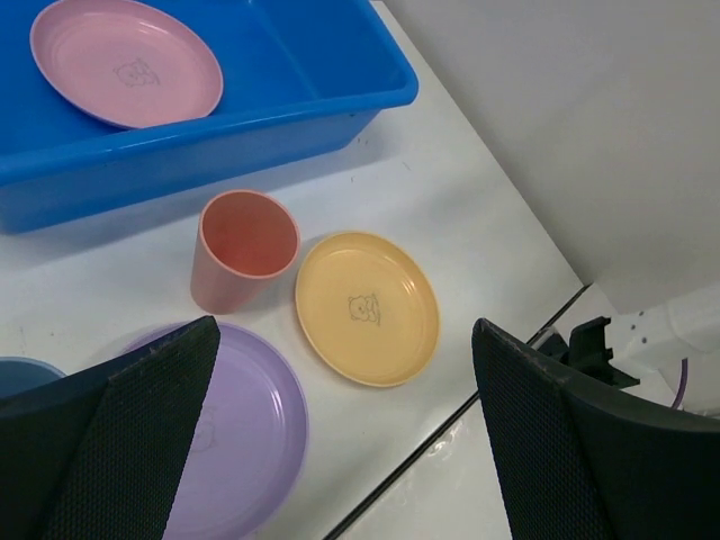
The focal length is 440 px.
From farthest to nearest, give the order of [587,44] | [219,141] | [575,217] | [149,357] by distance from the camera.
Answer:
[575,217]
[587,44]
[219,141]
[149,357]

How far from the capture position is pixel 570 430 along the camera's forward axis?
0.254 ft

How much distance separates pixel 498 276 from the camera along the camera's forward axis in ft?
2.329

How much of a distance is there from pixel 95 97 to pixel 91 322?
25.7 cm

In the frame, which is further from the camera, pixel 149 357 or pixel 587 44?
pixel 587 44

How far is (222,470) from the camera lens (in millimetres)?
403

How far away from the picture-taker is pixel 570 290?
0.792 meters

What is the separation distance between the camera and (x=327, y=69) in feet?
2.106

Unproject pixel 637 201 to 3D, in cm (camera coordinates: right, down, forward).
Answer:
(46.0, -12.0, 72.5)

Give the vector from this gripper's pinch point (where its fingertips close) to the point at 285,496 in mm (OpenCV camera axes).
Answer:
(-62, 187, 252)

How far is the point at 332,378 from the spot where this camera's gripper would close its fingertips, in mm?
362

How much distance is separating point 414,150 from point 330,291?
330 mm

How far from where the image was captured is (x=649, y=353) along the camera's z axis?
1.570ft

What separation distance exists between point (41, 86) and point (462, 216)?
583mm

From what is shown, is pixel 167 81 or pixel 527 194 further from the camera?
pixel 527 194

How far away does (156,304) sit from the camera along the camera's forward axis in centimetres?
43.7

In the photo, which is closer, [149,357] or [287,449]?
[149,357]

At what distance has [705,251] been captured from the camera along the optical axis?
2.243 feet

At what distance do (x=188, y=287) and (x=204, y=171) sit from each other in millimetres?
126

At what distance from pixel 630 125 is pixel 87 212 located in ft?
2.508

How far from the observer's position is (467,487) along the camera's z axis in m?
0.517

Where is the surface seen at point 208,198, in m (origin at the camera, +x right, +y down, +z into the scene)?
(-0.177, -0.088, 0.515)

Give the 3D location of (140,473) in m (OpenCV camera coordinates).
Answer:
(-0.048, 0.044, 0.096)

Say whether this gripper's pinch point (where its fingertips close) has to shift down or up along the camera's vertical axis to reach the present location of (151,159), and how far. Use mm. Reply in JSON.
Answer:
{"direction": "up", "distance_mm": 119}

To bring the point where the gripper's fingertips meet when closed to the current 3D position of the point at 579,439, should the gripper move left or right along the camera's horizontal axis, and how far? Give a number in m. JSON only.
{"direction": "right", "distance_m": 0.043}

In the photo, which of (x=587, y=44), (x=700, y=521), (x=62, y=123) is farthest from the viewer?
(x=587, y=44)

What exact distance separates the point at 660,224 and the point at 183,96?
0.742m
